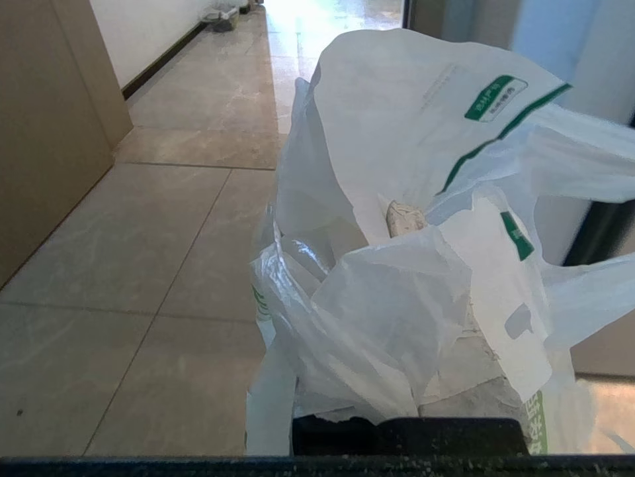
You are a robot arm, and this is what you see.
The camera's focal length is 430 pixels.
I need to know which is nearer the camera, point (235,177) or point (129,256). Use a full sentence.
Between point (235,177) and point (129,256), the one that comes first in depth is point (129,256).
camera to point (54,424) distance pls
In m, please. Use a full sentence.
Measured from the camera, point (54,424) is 0.83 m away.
From where the camera stands, is point (113,83) or point (49,21) closer? Use a full sentence.
Comparing point (113,83) and point (49,21), the smaller distance from the camera belongs to point (49,21).
How far is point (231,174) from me, looking through this camera, in m? Use a full sentence.
The estimated depth of point (231,174) from the camera is 1.46 m.
How much distance separates the camera from point (132,68), in m? Use a full sentence.
Along the camera's viewing axis, point (132,68) is 1.97 m out.
What distance is there between point (54,424) and point (129,256), in m? Use a full sentence.
The real-world distance between point (54,424) and point (129,256) is approximately 0.45 m.
Determine the distance from point (235,177) to point (49,21). In m, please. Use a full sentence.
Point (49,21) lies at a distance from point (235,177) of about 0.64 m.
How far does point (132,68) sit from point (231,174), in m? Use a full sentence.
The distance from point (231,174) to point (132,68) is 0.93 m.
